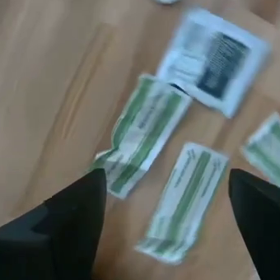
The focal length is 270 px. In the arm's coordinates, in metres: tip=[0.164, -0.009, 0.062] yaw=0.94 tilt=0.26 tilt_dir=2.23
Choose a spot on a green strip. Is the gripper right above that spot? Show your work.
Green strip: at (184, 196)
Where the gripper would land: (154, 156)
Gap right in the picture ≈ 0.020 m
Gap up in the picture ≈ -0.027 m
Picture right, in the arm's axes = (cos(yaw), sin(yaw)) = (cos(0.94), sin(0.94)) = (0.590, 0.808)
Picture up, in the arm's axes = (-sin(yaw), cos(yaw)) = (-0.808, 0.590)
Move = gap right × picture right + gap up × picture up = 0.020 × (0.590, 0.808) + (-0.027) × (-0.808, 0.590) = (0.034, 0.000) m
New position = tip + move = (0.164, -0.009) + (0.034, 0.000) = (0.198, -0.009) m
Length of the move = √(0.034² + 0.000²) = 0.034 m
Lined up (within 0.02 m)? 0.034 ≥ 0.02, so no
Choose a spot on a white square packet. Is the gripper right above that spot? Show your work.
White square packet: at (215, 60)
Where the gripper would land: (154, 156)
Gap right in the picture ≈ 0.037 m
Gap up in the picture ≈ 0.061 m
Picture right, in the arm's axes = (cos(yaw), sin(yaw)) = (cos(0.94), sin(0.94)) = (0.590, 0.808)
Picture up, in the arm's axes = (-sin(yaw), cos(yaw)) = (-0.808, 0.590)
Move = gap right × picture right + gap up × picture up = 0.037 × (0.590, 0.808) + 0.061 × (-0.808, 0.590) = (-0.027, 0.066) m
New position = tip + move = (0.164, -0.009) + (-0.027, 0.066) = (0.137, 0.057) m
Length of the move = √((-0.027)² + 0.066²) = 0.071 m
Lined up (within 0.02 m)? 0.071 ≥ 0.02, so no
